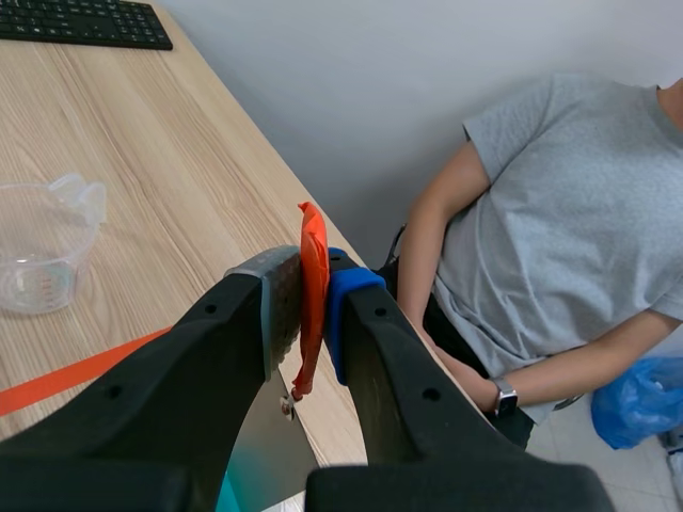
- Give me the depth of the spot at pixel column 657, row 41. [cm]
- 74.7 centimeters.
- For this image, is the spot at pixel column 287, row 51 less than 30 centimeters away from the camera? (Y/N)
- N.
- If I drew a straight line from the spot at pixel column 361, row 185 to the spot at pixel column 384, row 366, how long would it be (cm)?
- 100.3 centimeters.
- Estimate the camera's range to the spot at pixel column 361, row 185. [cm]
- 105.7 centimeters.
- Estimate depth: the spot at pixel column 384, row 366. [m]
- 0.073 meters.
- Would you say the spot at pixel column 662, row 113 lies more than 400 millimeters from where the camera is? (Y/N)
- Y.
